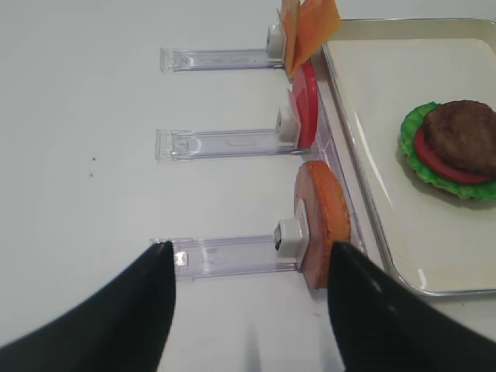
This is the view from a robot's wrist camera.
### I'm aiming for the tomato slice seen at (426, 154): left or right from here?
right

### How far ahead of the fingertips, along the approach axis, is the tomato slice seen at (426, 154)? Give it in cm.
24.2

